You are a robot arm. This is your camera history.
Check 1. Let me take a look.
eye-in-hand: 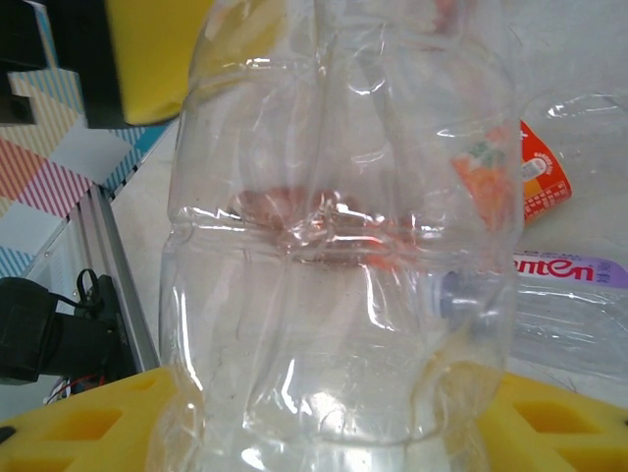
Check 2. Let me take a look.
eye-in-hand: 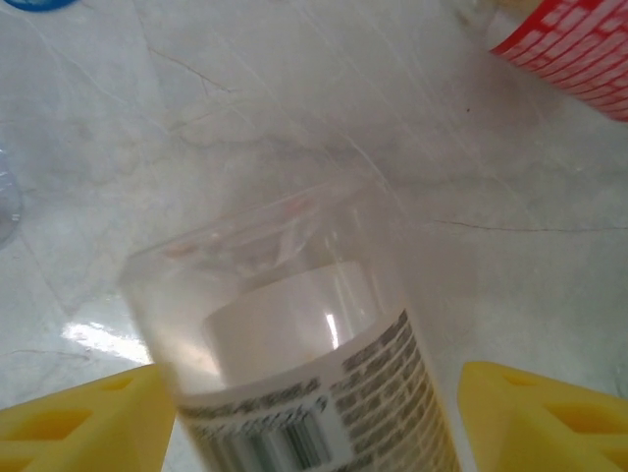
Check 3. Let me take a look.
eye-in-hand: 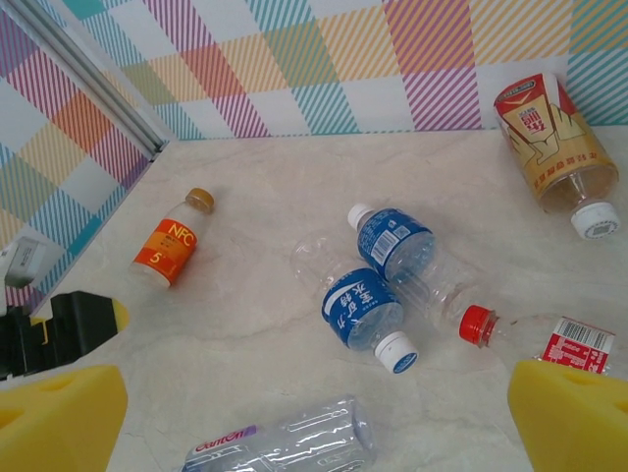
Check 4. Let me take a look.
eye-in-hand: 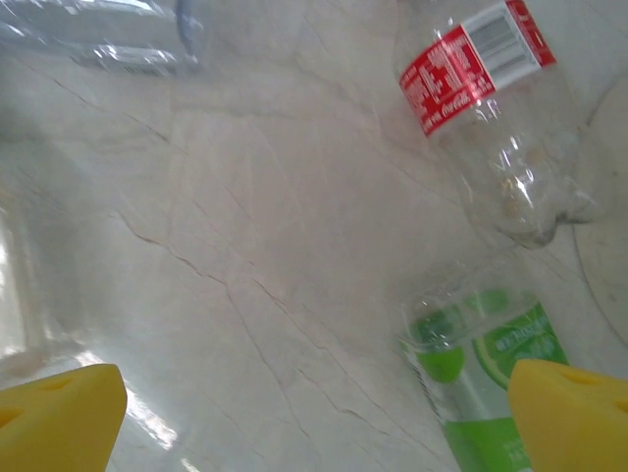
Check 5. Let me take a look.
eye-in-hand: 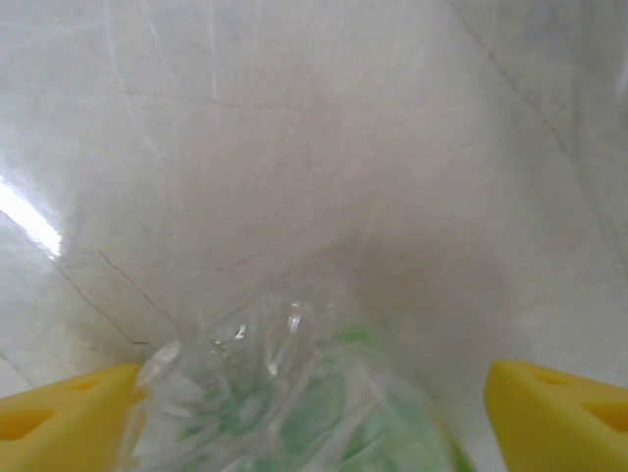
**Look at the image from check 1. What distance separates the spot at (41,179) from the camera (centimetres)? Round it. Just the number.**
59

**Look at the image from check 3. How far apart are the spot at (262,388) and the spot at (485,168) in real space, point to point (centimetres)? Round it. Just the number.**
34

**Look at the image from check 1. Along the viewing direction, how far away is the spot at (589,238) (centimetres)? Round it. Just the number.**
22

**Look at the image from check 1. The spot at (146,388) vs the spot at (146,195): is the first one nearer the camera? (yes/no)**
Yes

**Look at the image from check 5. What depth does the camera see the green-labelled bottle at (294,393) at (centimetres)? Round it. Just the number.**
10

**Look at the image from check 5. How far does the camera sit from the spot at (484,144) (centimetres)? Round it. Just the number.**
9

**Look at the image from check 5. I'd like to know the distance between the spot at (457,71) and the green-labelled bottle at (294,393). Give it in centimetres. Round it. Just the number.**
9

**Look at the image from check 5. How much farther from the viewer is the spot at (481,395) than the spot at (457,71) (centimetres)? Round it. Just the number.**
4

